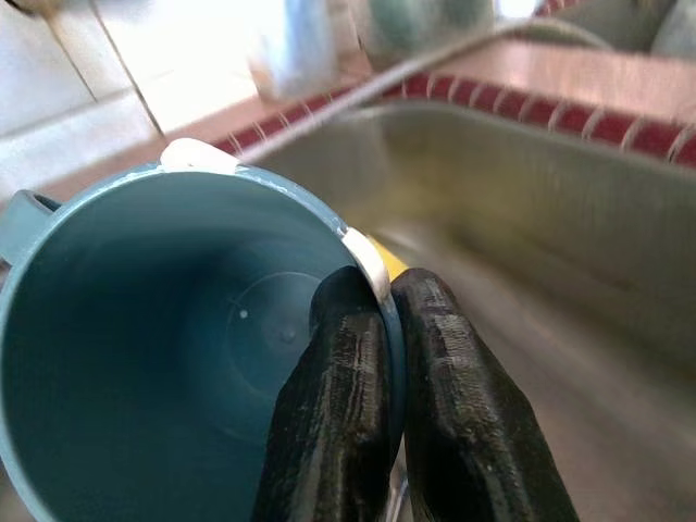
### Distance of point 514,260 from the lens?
29.6 cm

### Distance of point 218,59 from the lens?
33.3 cm

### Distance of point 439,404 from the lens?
6.1 cm

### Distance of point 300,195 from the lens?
7.6 cm

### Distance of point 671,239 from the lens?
19.9 cm

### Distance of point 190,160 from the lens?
7.5 cm

